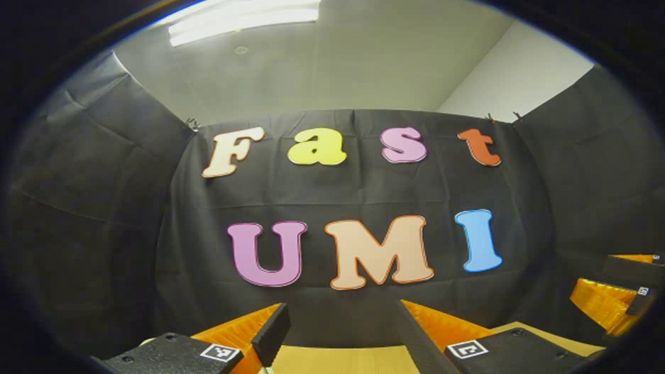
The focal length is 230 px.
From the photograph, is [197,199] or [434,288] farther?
[197,199]

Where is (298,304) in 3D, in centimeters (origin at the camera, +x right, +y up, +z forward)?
(-12.3, -45.5, 66.4)

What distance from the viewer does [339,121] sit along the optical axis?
1055 mm

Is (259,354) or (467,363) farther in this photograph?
(259,354)

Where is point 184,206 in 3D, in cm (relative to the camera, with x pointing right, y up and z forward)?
(-64.4, -7.4, 82.1)

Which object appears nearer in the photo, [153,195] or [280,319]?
[280,319]

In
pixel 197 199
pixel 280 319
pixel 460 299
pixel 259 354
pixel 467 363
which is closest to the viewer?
pixel 467 363

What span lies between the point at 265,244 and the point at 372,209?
399 millimetres

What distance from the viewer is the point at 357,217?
742mm

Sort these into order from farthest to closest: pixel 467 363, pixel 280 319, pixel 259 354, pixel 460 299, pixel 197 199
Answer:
pixel 197 199 > pixel 460 299 > pixel 280 319 > pixel 259 354 > pixel 467 363

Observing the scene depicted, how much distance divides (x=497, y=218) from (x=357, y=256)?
1.896 feet

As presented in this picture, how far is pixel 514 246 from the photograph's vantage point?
628 mm

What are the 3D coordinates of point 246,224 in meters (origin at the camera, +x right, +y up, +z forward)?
(-0.314, -0.148, 0.762)

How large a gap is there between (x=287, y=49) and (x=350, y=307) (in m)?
2.483

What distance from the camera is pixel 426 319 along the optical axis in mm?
98

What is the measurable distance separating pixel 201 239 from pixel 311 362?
0.676 meters

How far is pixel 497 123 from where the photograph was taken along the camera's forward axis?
90.0 cm

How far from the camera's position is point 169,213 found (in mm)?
773

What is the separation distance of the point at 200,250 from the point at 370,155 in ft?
2.659

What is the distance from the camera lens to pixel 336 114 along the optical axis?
1.089 meters

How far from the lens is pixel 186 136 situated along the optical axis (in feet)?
3.367

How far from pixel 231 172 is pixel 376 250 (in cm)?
69.8

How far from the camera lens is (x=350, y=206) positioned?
76.9 centimetres
